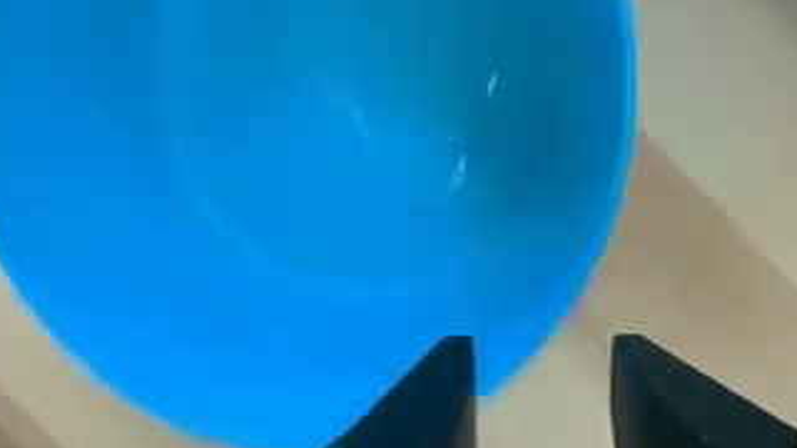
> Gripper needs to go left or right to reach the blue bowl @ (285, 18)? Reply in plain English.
From what I can see, left.
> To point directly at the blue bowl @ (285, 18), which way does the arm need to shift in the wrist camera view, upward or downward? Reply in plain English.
I'd say up.
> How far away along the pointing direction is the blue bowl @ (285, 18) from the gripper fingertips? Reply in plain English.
7.4cm from the fingertips.
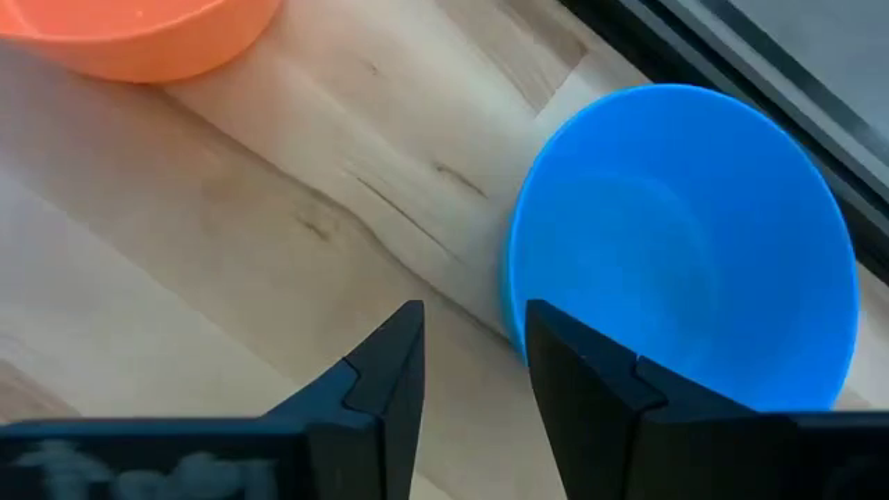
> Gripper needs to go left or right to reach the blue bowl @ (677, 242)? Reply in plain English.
From what I can see, right.
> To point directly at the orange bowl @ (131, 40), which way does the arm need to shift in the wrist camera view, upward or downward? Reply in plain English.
I'd say up.
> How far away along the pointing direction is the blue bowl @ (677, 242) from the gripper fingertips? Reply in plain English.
7.0cm from the fingertips.
